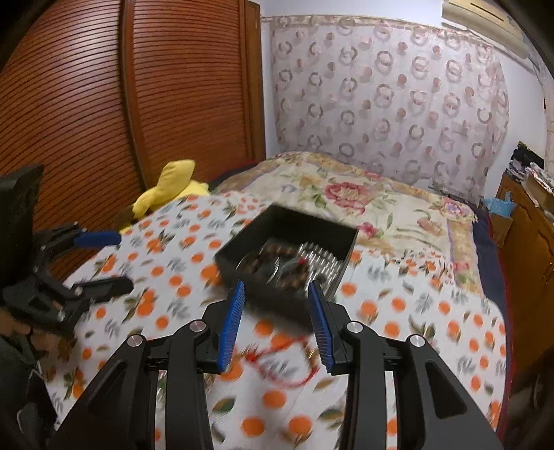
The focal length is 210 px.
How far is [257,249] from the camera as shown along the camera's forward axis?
0.302m

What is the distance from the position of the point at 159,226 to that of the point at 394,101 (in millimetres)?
1930

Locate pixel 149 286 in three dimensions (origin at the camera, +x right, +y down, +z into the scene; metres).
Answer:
(-0.179, 0.075, 0.258)

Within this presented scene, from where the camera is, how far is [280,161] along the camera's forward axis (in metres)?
1.252

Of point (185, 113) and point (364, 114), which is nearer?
point (185, 113)

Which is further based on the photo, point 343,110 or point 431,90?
point 343,110

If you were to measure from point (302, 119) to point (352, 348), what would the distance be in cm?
219.9

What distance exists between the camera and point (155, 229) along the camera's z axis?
36.5cm

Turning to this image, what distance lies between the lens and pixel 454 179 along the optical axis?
1.364 m

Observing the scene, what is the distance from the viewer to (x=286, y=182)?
1.074 m

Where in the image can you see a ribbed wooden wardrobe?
(104,104)

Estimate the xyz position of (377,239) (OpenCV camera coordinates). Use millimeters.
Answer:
(380, 21, 739)

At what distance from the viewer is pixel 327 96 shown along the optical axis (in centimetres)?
164.1

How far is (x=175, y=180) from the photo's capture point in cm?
57.6

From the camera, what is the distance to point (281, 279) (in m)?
0.254

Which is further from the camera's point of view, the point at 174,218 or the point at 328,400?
the point at 174,218

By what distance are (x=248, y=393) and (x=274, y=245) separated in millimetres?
208

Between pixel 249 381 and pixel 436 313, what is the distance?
0.240 meters
